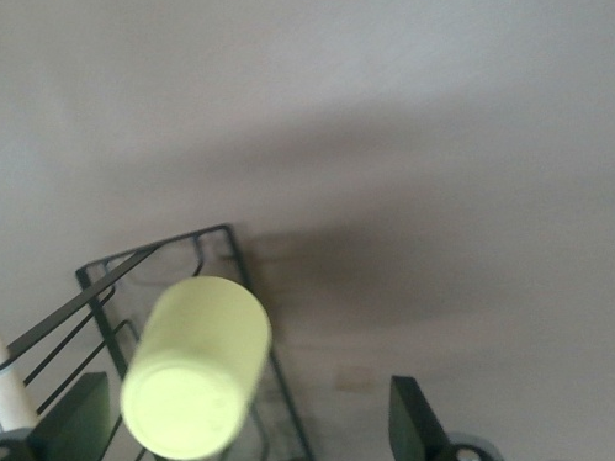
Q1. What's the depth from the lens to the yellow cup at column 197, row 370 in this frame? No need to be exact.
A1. about 0.20 m

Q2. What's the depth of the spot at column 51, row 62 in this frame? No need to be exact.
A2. about 0.33 m

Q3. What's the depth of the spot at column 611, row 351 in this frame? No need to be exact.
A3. about 0.35 m

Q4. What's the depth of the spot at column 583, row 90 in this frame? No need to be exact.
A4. about 0.30 m

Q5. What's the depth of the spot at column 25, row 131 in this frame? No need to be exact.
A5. about 0.35 m

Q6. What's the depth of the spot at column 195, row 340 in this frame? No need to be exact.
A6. about 0.22 m

